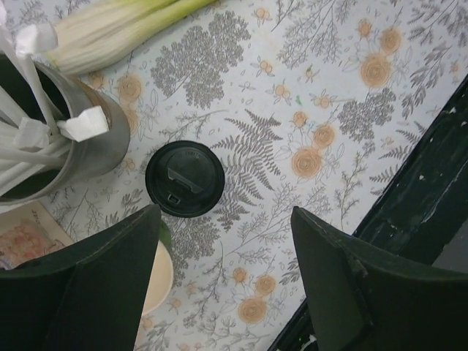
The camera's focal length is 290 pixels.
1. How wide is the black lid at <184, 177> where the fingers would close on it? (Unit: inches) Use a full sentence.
Edge to edge, the black lid at <184, 177> spans 3.7 in.
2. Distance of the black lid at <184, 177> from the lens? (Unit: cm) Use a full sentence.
The black lid at <184, 177> sits 35.1 cm from the camera.
